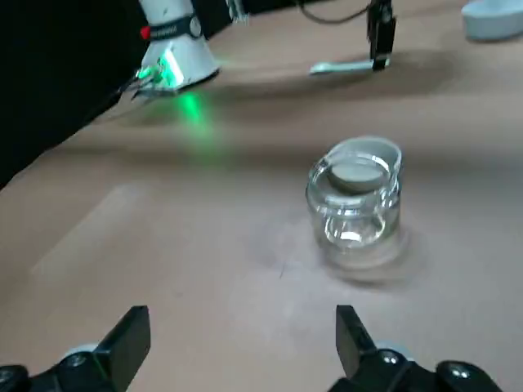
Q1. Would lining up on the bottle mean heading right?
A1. yes

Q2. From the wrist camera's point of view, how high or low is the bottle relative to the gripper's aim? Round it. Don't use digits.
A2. three centimetres up

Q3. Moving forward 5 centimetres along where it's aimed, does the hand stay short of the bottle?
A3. yes

